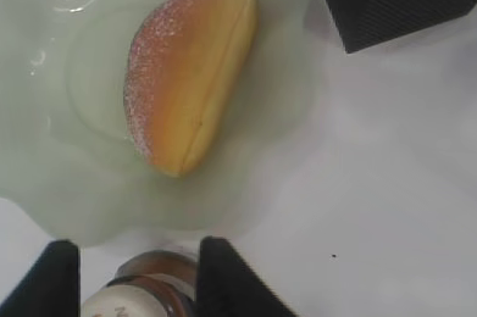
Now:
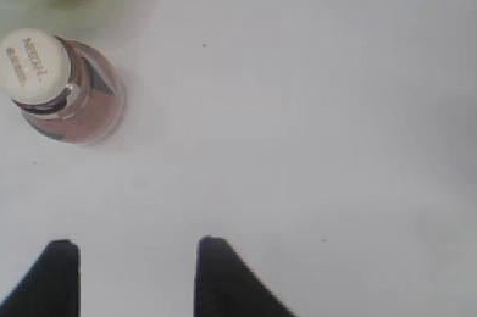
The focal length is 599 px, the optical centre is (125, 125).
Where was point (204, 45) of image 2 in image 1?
[336, 254]
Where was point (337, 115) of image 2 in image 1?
out of view
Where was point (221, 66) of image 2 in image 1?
[356, 284]
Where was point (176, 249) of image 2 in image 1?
out of view
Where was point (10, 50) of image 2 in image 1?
out of view
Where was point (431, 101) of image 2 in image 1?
out of view
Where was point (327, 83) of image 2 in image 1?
out of view
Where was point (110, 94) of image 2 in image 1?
out of view
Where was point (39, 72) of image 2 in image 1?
out of view
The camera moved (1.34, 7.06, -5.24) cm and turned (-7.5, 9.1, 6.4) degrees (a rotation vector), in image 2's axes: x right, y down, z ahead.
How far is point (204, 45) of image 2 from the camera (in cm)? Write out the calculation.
Match in image 1: (336, 254)
Lens distortion: small
Corrected for the turn = (336, 254) rotated by (7.5, -9.1, -6.4) degrees = (239, 152)
Disparity in y = 152 − 45 = 107 px
Pixels from centre = 152 − 125 = 27 px
Depth = (focal length × move down − pixels from centre × move ahead) / disparity = (599 × 7.06 − 27 × (-5.24)) / 107 = (4228.94 − (-141.48)) / 107 = 4370.42 / 107 = 40.8 cm
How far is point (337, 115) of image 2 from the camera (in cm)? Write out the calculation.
Match in image 1: out of view, so can't triangulate
Depth by eye ≈ 39.6 cm
